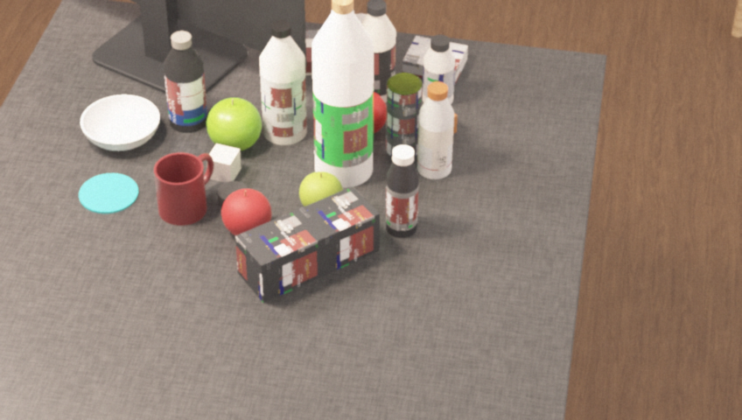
Can you tell how far the spot at (446, 178) is from the camera? Answer in centimetres.
Answer:
239 centimeters
Can you tell how far the cube at (225, 163) is from the camera? Answer in centimetres.
Answer:
236 centimeters
Can you tell how far the box at (307, 243) is from the camera? Answer in centimetres.
Answer:
218 centimeters
Can you tell how far the bottle at (185, 86) is from the camera? Answer in centimetres.
Answer:
241 centimeters
Can you tell how far the coaster at (108, 193) is from the camera? Answer in centimetres.
Answer:
236 centimeters
Can you tell how far the spot at (507, 49) is from the camera? Answer in centimetres.
Answer:
264 centimeters
Let me know the depth of the spot at (301, 277). Answer in centimetres.
Answer:
221 centimeters
